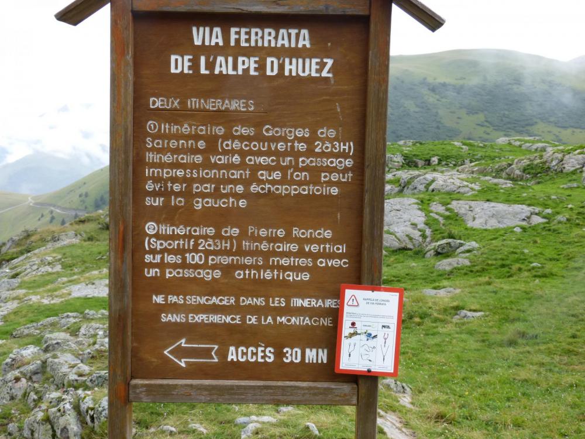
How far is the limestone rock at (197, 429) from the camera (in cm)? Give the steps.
Opposite edges: (189, 424), (207, 432)
Actual size ~ 29.8 cm
Size in pixels = sqrt((207 - 189)**2 + (432 - 424)**2) = 20 px
Focal length ~ 480 px
Distance from the camera = focal length * actual size / size in pixels = 480 * 29.8 / 20 = 715.2 cm
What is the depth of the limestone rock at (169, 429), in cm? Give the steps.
Opposite edges: (158, 427), (177, 432)
Actual size ~ 28.1 cm
Size in pixels = sqrt((177 - 158)**2 + (432 - 427)**2) = 20 px
Distance from the camera = focal length * actual size / size in pixels = 480 * 28.1 / 20 = 674.4 cm
